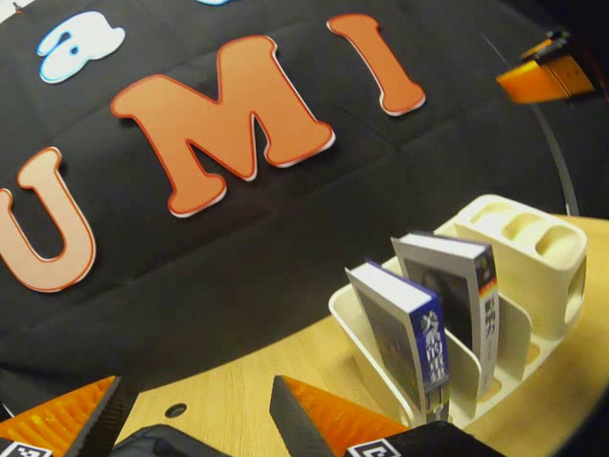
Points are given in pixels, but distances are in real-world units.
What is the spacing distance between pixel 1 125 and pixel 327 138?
0.757m

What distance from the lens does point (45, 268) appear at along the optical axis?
0.506 metres

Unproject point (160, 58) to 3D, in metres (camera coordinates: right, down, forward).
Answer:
(-0.250, -0.402, 0.487)

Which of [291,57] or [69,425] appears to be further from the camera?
[291,57]

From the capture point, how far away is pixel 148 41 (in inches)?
18.64

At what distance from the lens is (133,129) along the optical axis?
1.663 feet

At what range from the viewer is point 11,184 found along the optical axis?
1.481ft

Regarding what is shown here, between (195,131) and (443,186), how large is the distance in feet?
1.858

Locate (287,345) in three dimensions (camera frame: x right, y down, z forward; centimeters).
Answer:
(-2.4, 31.4, 69.1)

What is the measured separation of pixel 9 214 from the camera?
456 millimetres

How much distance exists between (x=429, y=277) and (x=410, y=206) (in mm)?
358

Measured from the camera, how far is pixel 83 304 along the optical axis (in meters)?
0.550

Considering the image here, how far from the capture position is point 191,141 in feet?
1.772

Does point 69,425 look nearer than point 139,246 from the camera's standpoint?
Yes

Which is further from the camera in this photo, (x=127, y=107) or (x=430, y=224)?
(x=430, y=224)

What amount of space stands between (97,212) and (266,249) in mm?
373

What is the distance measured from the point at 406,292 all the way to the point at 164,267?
1.651 feet

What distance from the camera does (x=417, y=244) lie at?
14.90 inches

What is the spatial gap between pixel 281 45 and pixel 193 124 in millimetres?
265

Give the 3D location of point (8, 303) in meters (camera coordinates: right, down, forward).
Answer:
(-0.725, 0.217, 0.478)

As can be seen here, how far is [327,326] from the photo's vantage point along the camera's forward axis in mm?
706
